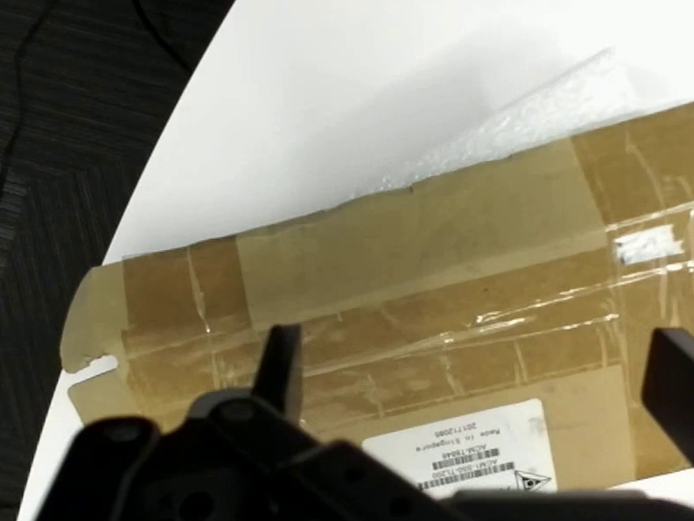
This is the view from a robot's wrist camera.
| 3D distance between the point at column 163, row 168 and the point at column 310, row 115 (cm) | 8.4 |
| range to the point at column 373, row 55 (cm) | 33.8 |
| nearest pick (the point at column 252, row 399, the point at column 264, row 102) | point at column 252, row 399 |
